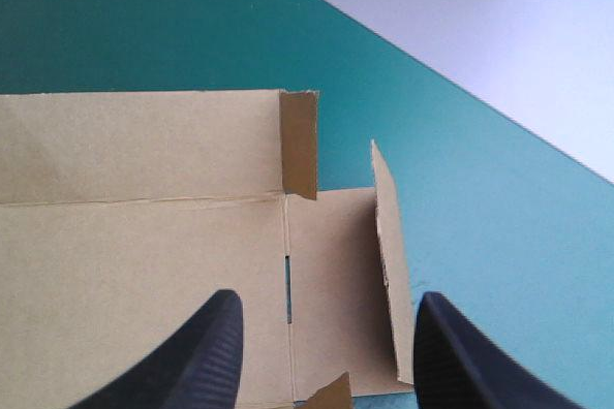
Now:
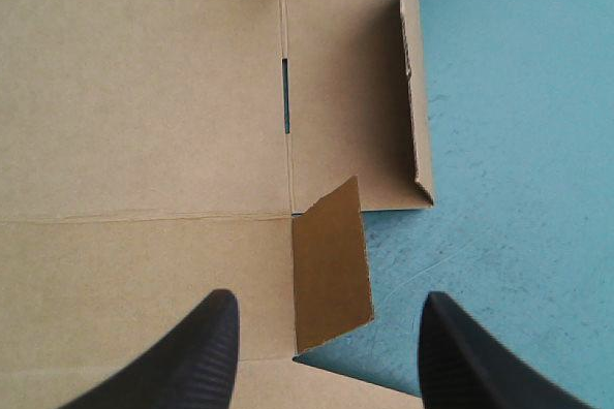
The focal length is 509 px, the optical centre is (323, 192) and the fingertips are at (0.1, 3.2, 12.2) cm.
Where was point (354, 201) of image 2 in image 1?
[346, 397]
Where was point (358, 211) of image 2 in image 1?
[349, 407]
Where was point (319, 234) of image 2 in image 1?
out of view
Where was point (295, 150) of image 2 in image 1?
[296, 339]
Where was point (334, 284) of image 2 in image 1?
out of view
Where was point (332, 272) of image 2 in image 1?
out of view
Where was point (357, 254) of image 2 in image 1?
out of view
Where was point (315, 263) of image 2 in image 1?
out of view
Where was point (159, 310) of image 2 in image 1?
out of view
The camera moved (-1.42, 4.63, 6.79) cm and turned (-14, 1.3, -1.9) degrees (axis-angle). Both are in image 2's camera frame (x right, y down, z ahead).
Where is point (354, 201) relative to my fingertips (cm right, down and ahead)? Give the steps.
Match in image 1: (346, 397)
Lens distortion: small
With the camera's turn undone = (346, 397) rotated by (14, -1.3, 1.9) degrees = (329, 263)
Disparity in y = 263 − 201 = 62 px
Pixels from centre = 263 − 192 = 71 px
Depth = (focal length × move down − pixels from centre × move ahead) / disparity = (509 × 4.63 − 71 × 6.79) / 62 = (2356.67 − 482.09) / 62 = 1874.58 / 62 = 30.2 cm
Right of the camera = (x − centre x) × depth / focal length = (354 − 323) × 30.2 / 509 = 1.8 cm
Down from the camera = (y − centre y) × depth / focal length = (201 − 192) × 30.2 / 509 = 0.5 cm
Offset = (right, down, depth) − fingertips = (1.8, 0.5, 30.2) − (0.1, 3.2, 12.2) = (1.7, -2.7, 18.0) cm
Between the fingers? no
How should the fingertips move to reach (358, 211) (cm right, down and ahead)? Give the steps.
Match in image 1: (349, 407)
Lens distortion: small
With the camera's turn undone = (349, 407) rotated by (14, -1.3, 1.9) degrees = (331, 272)
Disparity in y = 272 − 211 = 61 px
Pixels from centre = 272 − 192 = 80 px
Depth = (focal length × move down − pixels from centre × move ahead) / disparity = (509 × 4.63 − 80 × 6.79) / 61 = (2356.67 − 543.2) / 61 = 1813.47 / 61 = 29.7 cm
Right of the camera = (x − centre x) × depth / focal length = (358 − 323) × 29.7 / 509 = 2.0 cm
Down from the camera = (y − centre y) × depth / focal length = (211 − 192) × 29.7 / 509 = 1.1 cm
Offset = (right, down, depth) − fingertips = (2.0, 1.1, 29.7) − (0.1, 3.2, 12.2) = (1.9, -2.1, 17.5) cm
Between the fingers? no
